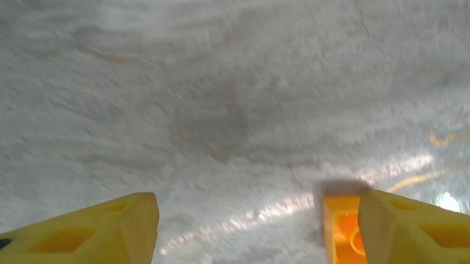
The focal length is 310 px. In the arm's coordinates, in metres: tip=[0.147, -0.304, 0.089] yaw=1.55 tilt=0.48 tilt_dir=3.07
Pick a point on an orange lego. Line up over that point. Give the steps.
Orange lego: at (342, 234)
Spot straight below the gripper: (253, 163)
Offset right in the picture ≈ 0.042 m
Offset up in the picture ≈ -0.030 m
Picture right, in the arm's axes = (cos(yaw), sin(yaw)) = (cos(1.55), sin(1.55)) = (0.021, 1.000)
Picture up, in the arm's axes = (-sin(yaw), cos(yaw)) = (-1.000, 0.021)
Move = offset right · picture right + offset up · picture up = 0.042 · (0.021, 1.000) + (-0.030) · (-1.000, 0.021) = (0.031, 0.041) m
Target = tip + move = (0.147, -0.304) + (0.031, 0.041) = (0.178, -0.263) m
Distance to move = √(0.031² + 0.041²) = 0.051 m
Lined up before moving (within 0.02 m)? 0.051 ≥ 0.02, so no
